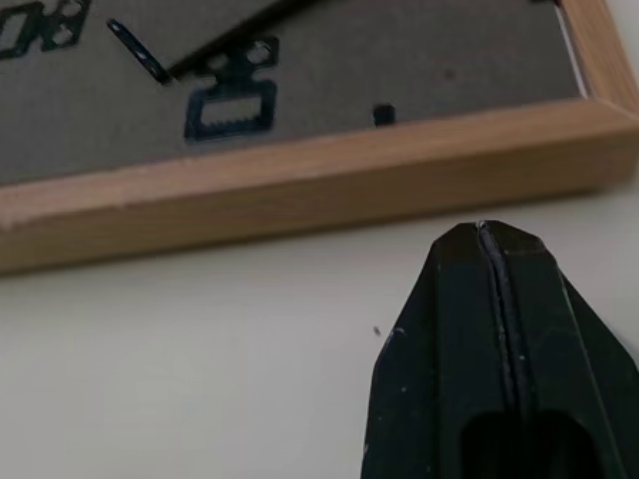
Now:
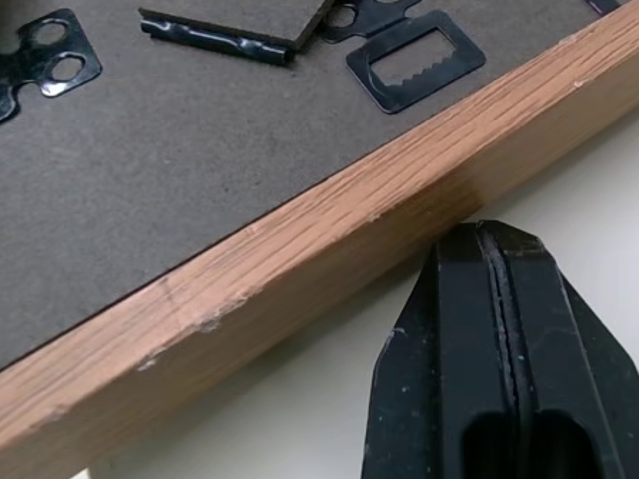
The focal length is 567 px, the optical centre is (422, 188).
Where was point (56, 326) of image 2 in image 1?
out of view
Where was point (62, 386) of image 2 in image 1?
out of view
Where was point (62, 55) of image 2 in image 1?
moved
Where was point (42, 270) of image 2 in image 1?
out of view
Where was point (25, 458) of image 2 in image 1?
out of view
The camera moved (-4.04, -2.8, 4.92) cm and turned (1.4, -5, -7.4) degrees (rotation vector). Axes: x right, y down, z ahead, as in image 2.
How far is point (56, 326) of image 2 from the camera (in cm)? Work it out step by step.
Same point in image 1: out of view, so can't triangulate
Depth ≈ 7.2 cm
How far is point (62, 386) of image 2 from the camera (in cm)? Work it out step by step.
Same point in image 1: out of view, so can't triangulate
Depth ≈ 6.7 cm
